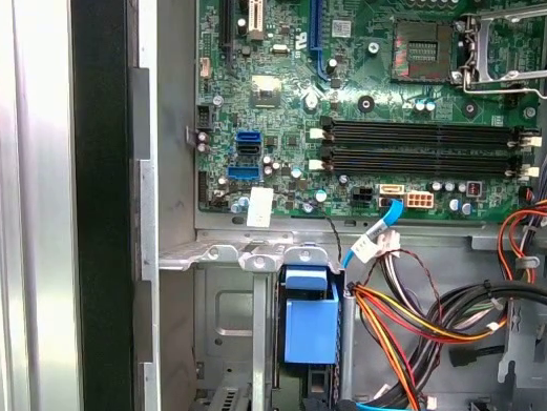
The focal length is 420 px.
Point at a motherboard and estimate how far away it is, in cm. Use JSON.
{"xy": [332, 101], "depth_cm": 29.3}
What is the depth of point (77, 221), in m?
0.15
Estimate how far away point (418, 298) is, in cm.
32.0
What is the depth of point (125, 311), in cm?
15.0
